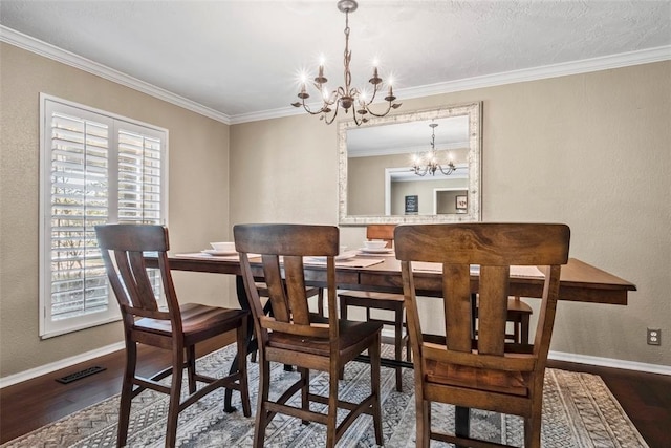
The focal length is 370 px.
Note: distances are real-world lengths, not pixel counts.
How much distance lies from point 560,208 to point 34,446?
143 inches

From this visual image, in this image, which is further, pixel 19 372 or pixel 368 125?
pixel 368 125

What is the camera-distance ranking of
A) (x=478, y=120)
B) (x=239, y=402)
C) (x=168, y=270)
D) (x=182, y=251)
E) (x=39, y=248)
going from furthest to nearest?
(x=182, y=251)
(x=478, y=120)
(x=39, y=248)
(x=239, y=402)
(x=168, y=270)

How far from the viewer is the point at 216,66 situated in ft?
9.80

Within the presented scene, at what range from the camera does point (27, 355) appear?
8.38 feet

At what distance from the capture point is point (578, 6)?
7.09ft

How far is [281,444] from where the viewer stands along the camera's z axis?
1.77 metres

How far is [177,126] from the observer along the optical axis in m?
3.73

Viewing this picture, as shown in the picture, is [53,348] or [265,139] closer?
[53,348]

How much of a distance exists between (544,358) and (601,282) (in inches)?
14.7

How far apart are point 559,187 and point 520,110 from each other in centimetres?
71

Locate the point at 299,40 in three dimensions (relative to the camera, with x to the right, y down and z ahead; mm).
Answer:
(-250, -1266, 2568)

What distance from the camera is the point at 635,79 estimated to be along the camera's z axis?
2.77 meters

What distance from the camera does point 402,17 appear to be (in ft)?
7.47

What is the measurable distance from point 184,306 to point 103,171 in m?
1.58

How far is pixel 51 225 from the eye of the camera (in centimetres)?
268

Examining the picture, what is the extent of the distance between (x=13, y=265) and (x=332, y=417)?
244cm

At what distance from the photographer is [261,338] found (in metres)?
1.59

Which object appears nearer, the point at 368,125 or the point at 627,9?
the point at 627,9

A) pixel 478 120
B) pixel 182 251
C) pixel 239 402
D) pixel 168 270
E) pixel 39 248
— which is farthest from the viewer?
pixel 182 251

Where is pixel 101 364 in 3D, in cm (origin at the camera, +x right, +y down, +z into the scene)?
(-176, 106, 280)

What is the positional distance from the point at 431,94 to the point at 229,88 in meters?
1.87

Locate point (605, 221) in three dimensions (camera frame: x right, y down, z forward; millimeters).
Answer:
(2071, -16, 2855)
